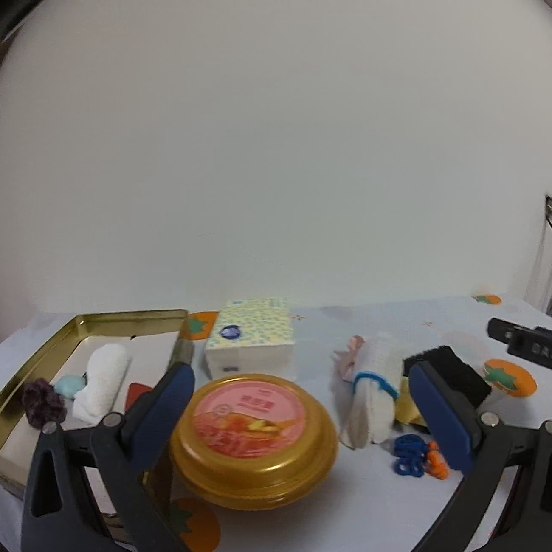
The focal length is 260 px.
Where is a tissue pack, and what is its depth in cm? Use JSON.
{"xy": [253, 336], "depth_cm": 25.8}
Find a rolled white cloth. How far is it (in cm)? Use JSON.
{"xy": [104, 378], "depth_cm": 19.3}
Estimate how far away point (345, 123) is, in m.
0.361
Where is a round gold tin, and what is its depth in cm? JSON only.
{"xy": [253, 429], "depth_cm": 14.3}
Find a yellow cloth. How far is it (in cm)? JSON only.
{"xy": [408, 410], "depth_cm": 19.4}
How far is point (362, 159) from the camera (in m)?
0.387
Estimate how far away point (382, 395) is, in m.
0.203
